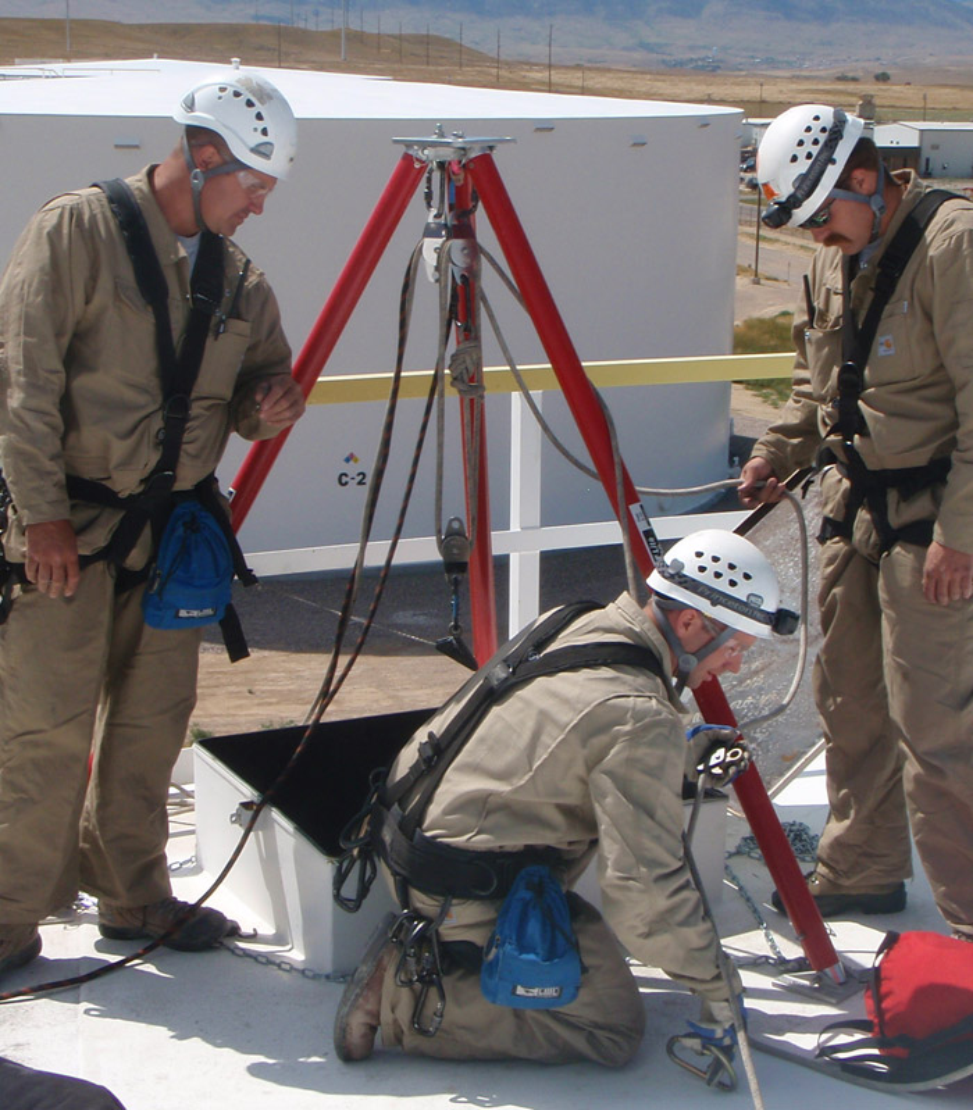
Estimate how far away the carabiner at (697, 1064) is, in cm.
269.9
